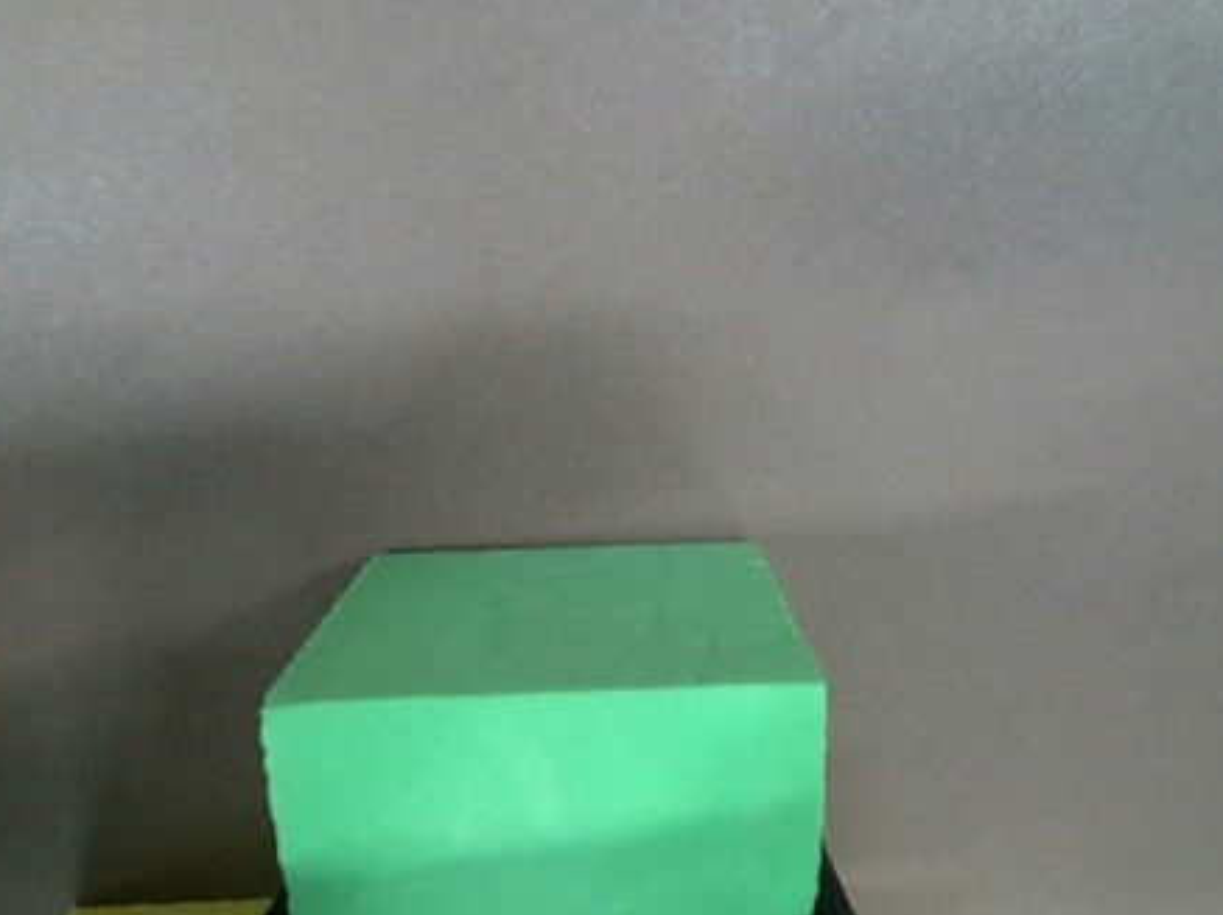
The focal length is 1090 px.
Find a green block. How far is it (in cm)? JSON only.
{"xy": [544, 759], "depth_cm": 11.5}
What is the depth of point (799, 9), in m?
0.154
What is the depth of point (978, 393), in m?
0.168
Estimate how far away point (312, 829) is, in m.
0.116
